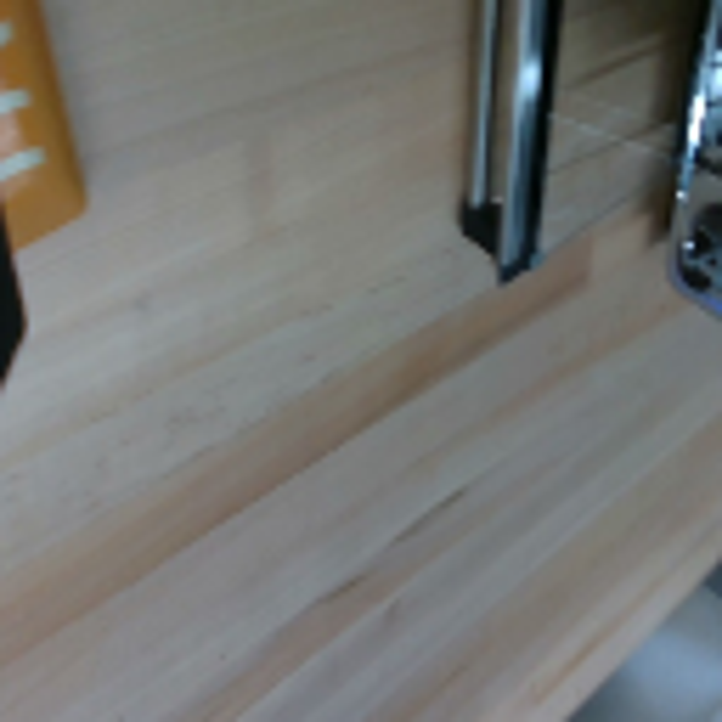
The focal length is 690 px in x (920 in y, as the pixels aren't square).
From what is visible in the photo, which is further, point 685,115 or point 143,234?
point 685,115

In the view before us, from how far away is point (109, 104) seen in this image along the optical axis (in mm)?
263

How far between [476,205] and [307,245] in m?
0.097

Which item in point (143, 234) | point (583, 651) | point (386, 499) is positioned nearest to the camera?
point (143, 234)

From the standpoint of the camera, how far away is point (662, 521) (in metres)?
0.684

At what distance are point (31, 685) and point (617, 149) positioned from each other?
393mm

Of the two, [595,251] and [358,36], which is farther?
[595,251]

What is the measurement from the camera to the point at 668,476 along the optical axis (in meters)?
0.658

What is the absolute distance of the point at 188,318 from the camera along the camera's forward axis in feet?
1.017

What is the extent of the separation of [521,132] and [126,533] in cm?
23.3

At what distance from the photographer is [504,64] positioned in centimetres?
35.0

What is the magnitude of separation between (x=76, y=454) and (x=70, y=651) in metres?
0.081

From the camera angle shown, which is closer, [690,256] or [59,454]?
[59,454]

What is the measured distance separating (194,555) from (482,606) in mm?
267

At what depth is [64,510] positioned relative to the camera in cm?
30.7

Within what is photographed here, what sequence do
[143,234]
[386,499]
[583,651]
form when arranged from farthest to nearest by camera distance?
[583,651] > [386,499] > [143,234]

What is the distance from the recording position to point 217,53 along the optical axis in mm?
279

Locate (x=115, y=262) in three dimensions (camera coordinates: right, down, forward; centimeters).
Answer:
(-10.0, -2.9, 28.3)

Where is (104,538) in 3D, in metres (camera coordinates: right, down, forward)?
(-0.118, 0.062, 0.323)

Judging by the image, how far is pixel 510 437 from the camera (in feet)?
1.589

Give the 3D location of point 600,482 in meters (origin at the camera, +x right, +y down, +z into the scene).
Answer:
(0.199, 0.077, 0.585)

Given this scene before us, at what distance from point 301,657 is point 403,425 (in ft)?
0.415

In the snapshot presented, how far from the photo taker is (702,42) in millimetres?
426
